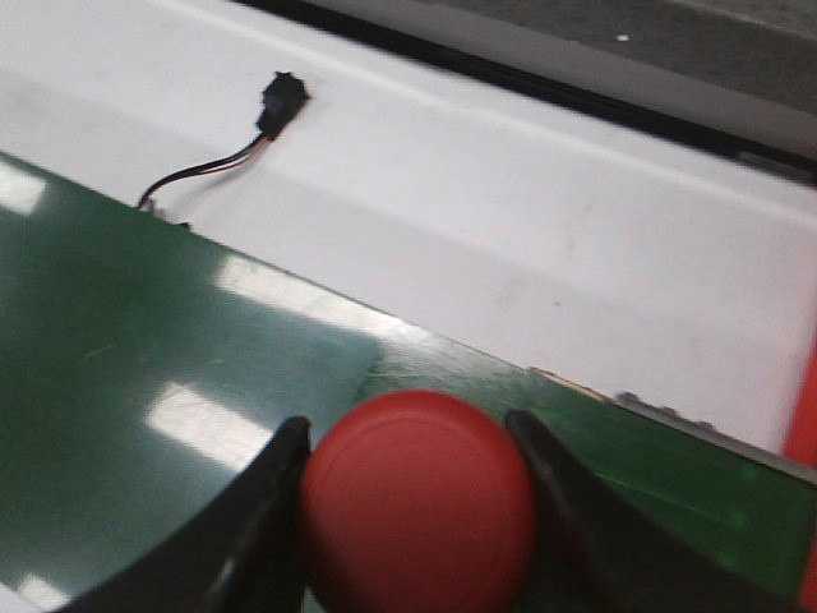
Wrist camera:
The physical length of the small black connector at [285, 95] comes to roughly 3.8 cm.
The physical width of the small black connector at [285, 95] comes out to 2.2 cm.
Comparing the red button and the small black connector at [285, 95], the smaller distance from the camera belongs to the red button.
